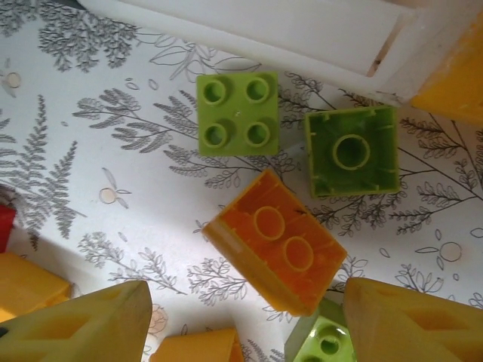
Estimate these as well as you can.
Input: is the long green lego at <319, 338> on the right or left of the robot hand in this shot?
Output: right
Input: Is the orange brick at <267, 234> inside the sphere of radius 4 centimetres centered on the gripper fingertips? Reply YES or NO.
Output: YES
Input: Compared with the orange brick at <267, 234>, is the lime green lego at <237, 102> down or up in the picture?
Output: up
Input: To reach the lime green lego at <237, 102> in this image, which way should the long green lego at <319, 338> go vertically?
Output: up
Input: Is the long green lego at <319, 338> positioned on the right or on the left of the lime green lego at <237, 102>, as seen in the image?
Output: right
